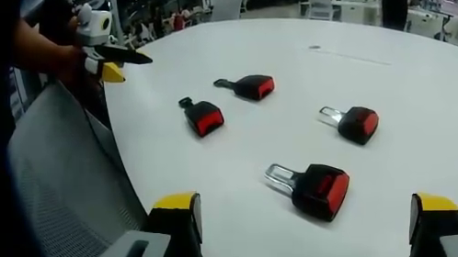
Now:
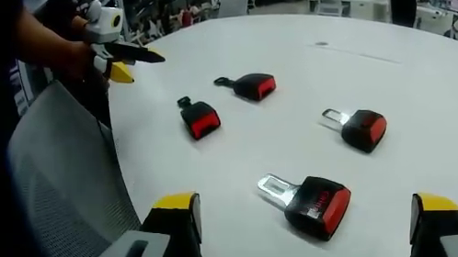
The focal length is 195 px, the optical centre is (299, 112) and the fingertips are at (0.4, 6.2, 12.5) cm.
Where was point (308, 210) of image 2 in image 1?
[313, 193]
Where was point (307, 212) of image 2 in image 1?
[312, 195]
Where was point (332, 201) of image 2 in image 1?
[334, 184]
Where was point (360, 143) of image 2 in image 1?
[355, 136]
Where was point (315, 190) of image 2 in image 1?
[319, 175]
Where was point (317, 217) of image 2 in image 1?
[322, 198]
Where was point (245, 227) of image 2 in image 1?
[253, 212]
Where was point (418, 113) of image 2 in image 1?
[408, 110]
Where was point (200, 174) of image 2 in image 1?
[207, 168]
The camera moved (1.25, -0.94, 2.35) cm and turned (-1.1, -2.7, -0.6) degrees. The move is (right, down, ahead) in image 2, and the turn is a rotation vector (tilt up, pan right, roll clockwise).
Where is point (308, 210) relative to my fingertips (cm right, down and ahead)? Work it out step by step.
In image 1: (313, 193)
Lens distortion: too large to triangulate
Estimated depth ~ 14.5 cm
Right of the camera ~ 0.7 cm
Down from the camera ~ 8.0 cm
From the fingertips = (right, down, depth) - fingertips = (0.7, 8.0, 14.5) - (0.4, 6.2, 12.5) = (0.3, 1.8, 2.0) cm
Between the fingers? no
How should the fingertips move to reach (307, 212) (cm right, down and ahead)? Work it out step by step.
In image 1: (312, 195)
Lens distortion: too large to triangulate
Estimated depth ~ 14.4 cm
Right of the camera ~ 0.6 cm
Down from the camera ~ 8.1 cm
From the fingertips = (right, down, depth) - fingertips = (0.6, 8.1, 14.4) - (0.4, 6.2, 12.5) = (0.2, 1.9, 1.9) cm
Between the fingers? no
